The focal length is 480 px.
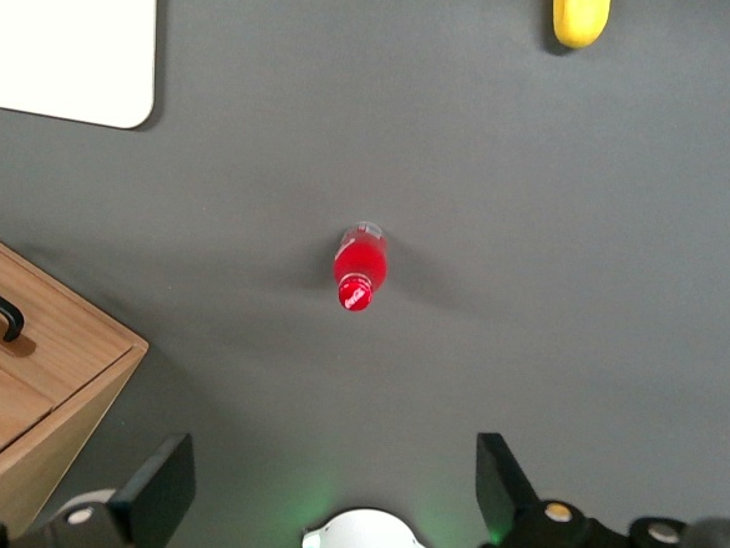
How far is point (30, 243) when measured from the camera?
1.890ft

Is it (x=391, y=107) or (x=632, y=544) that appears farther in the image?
(x=391, y=107)

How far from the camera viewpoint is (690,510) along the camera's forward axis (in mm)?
661

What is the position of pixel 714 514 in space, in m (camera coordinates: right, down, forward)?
(0.484, 0.335, 0.662)

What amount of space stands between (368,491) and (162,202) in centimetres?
46.9

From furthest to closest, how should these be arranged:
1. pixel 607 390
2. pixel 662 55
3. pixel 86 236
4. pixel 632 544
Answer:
1. pixel 607 390
2. pixel 86 236
3. pixel 662 55
4. pixel 632 544

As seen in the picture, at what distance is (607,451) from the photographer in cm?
63.7

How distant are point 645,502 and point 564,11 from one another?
0.63 meters

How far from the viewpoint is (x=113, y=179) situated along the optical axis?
55.1 centimetres

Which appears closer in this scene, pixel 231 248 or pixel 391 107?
pixel 391 107

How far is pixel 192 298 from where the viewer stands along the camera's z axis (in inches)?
23.24

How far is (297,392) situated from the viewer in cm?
62.4

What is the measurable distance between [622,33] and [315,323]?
1.507 feet

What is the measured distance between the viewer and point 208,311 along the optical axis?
0.59 meters

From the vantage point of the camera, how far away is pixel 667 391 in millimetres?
609

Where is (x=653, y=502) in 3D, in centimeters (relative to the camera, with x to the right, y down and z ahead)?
(39.9, 31.7, 65.9)

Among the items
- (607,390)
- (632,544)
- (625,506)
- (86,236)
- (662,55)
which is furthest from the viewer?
(625,506)

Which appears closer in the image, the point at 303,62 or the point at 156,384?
the point at 303,62

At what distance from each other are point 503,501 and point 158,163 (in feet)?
1.78

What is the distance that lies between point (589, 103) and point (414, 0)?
8.45 inches

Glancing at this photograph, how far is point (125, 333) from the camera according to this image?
1.954ft

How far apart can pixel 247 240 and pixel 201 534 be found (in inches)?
17.97

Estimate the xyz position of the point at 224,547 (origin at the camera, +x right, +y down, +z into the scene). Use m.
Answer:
(-0.209, 0.408, 0.703)
